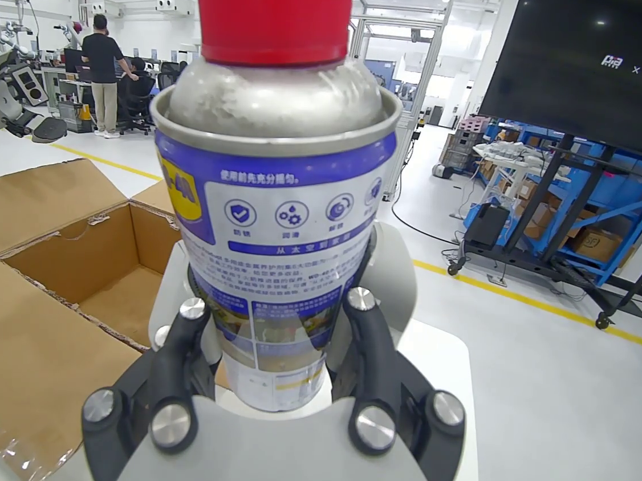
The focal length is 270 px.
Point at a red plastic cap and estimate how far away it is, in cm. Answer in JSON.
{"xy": [270, 6], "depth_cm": 4.7}
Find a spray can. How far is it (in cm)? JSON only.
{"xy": [275, 138], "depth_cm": 5.4}
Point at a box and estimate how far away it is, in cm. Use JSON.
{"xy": [42, 324], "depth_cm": 27.1}
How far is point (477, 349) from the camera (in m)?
1.325
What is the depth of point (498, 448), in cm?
91.5
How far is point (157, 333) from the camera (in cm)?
8.7
